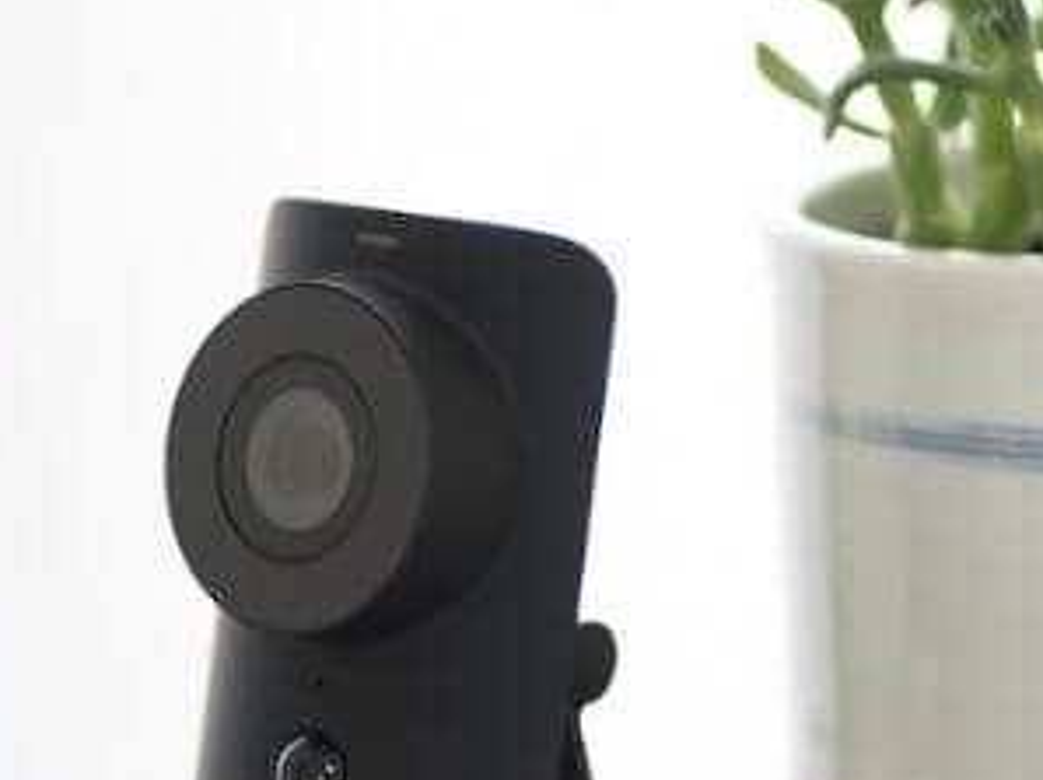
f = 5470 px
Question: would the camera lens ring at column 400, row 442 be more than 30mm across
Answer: yes

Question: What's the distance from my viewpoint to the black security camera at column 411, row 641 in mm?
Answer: approximately 747mm

